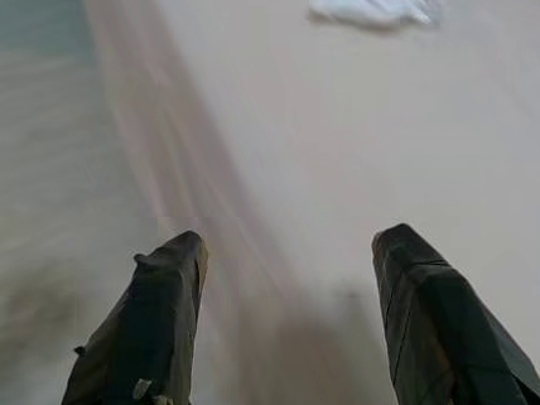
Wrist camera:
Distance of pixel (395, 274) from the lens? 9.2 cm
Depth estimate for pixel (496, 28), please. 26.0 cm
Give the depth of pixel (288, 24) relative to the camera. 26.4 cm
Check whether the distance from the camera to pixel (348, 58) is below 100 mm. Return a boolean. False
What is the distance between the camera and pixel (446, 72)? 24.4 cm
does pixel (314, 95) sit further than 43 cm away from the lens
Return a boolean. False
